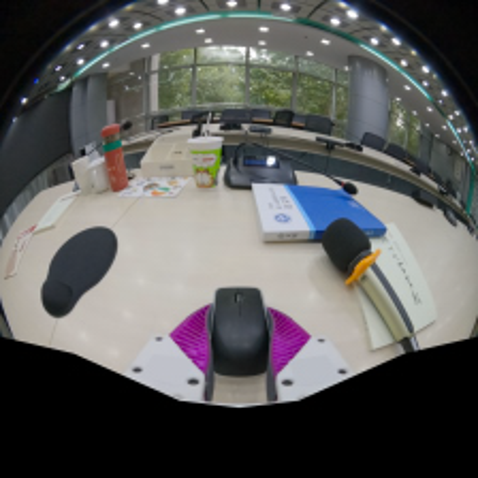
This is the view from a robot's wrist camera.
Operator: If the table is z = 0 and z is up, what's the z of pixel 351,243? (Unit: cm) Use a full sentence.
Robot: Measured up from the table, pixel 351,243 is at 6.6 centimetres.
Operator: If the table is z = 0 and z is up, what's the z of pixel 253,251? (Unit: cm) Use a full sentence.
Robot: Relative to the table, the height of pixel 253,251 is 0.0 centimetres.
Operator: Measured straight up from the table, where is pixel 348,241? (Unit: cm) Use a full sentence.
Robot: Relative to the table, the height of pixel 348,241 is 6.5 centimetres.
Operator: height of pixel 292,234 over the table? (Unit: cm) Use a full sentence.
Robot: Relative to the table, the height of pixel 292,234 is 2.2 centimetres.
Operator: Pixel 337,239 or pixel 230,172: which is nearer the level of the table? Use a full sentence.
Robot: Of pixel 337,239 and pixel 230,172, pixel 230,172 is lower.
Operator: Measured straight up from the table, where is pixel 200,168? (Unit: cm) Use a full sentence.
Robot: Relative to the table, the height of pixel 200,168 is 6.5 centimetres.
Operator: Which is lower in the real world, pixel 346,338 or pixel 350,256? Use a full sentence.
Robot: The one that's lower is pixel 346,338.
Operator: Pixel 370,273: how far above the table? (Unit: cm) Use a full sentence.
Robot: Pixel 370,273 is 4.8 centimetres above the table.
